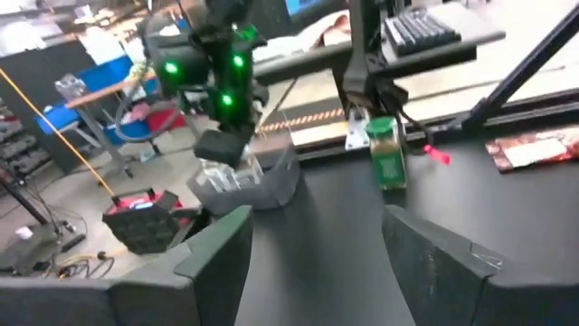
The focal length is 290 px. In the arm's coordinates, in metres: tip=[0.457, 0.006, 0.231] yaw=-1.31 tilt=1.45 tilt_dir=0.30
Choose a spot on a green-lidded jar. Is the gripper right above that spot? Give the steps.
Green-lidded jar: pixel (383, 132)
Going straight down, the gripper lands: below the image
Offset right in the image ≈ 0.088 m
Offset up in the image ≈ 0.299 m
Image right, in the arm's axes = (cos(yaw), sin(yaw)) = (cos(-1.31), sin(-1.31)) = (0.258, -0.966)
Image up, in the arm's axes = (-sin(yaw), cos(yaw)) = (0.966, 0.258)
Move = offset right × image right + offset up × image up = 0.088 × (0.258, -0.966) + 0.299 × (0.966, 0.258) = (0.312, -0.008) m
New position = tip + move = (0.457, 0.006) + (0.312, -0.008) = (0.769, -0.002) m
Distance to move = √(0.312² + (-0.008)²) = 0.312 m
Lined up (within 0.02 m)? 0.312 ≥ 0.02, so no
